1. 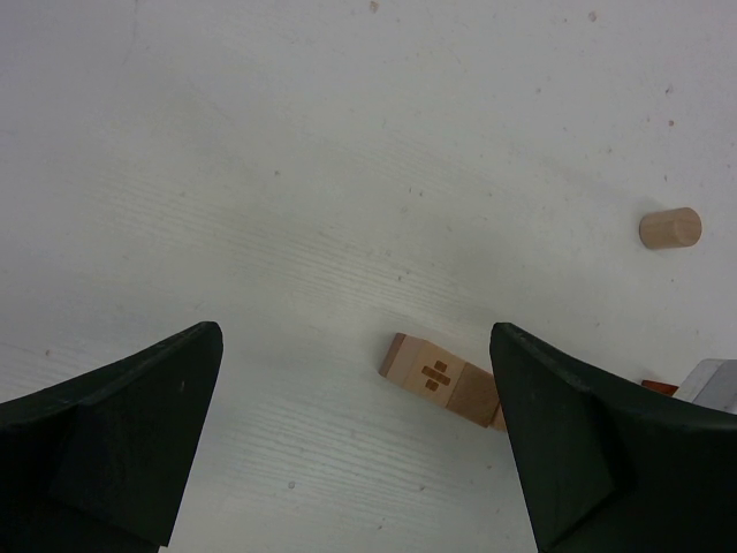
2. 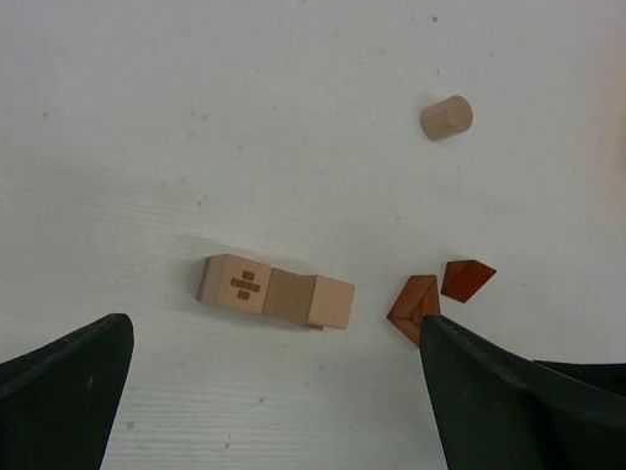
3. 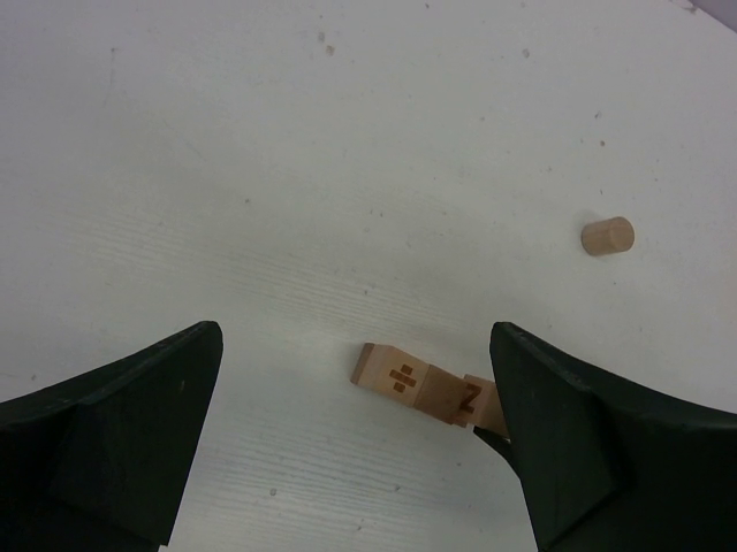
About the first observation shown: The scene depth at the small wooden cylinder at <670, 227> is 33.3cm.
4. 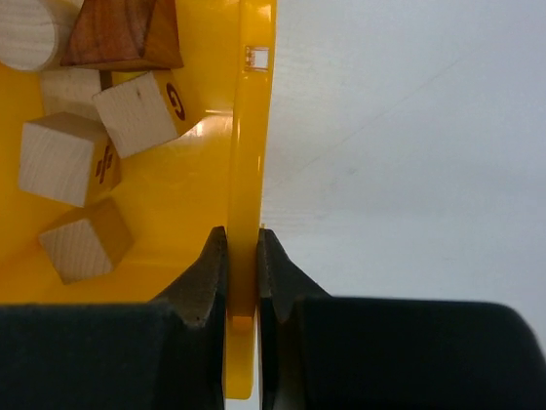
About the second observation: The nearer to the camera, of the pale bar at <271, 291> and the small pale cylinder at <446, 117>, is the pale bar.
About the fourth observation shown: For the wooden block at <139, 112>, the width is 3.8cm.
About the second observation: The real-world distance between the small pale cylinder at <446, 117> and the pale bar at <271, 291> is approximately 21.3cm.
